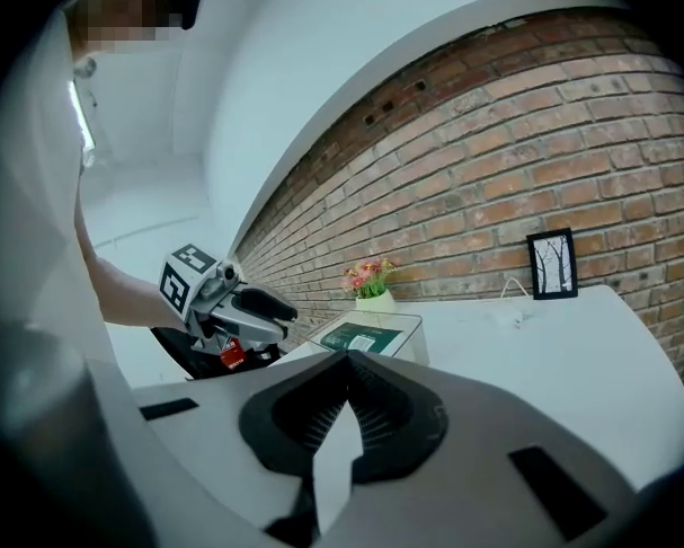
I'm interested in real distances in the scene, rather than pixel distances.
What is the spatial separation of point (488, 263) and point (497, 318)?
6.07 inches

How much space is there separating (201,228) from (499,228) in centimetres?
288.9

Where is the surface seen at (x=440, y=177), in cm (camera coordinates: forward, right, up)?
(37.8, 25.9, 25.7)

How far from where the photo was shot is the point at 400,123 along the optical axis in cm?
38.8

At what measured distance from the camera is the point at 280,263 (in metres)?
1.21

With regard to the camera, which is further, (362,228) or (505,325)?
(362,228)

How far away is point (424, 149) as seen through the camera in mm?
377

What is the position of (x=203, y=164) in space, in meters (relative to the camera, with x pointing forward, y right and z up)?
(1.922, -2.118, 1.650)

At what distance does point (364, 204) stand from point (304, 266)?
0.54m

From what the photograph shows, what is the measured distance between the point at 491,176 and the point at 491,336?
1.191 feet

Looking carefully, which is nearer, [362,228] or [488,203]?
[488,203]

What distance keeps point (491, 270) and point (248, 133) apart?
129.0 centimetres

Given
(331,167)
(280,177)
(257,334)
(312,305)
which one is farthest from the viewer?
(312,305)

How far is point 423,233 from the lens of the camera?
0.46 meters

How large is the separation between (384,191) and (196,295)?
54.2cm

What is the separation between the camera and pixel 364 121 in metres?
0.46

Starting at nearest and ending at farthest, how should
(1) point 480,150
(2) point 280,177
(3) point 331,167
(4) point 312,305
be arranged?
1. (1) point 480,150
2. (3) point 331,167
3. (2) point 280,177
4. (4) point 312,305

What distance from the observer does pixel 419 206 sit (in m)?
0.45

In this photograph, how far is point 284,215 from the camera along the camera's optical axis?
3.168ft

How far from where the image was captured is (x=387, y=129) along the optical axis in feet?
1.38

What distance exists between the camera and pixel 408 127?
37.9 centimetres

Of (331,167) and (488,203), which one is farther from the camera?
(331,167)

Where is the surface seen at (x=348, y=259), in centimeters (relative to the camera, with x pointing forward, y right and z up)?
(71.5, 2.8, 5.9)
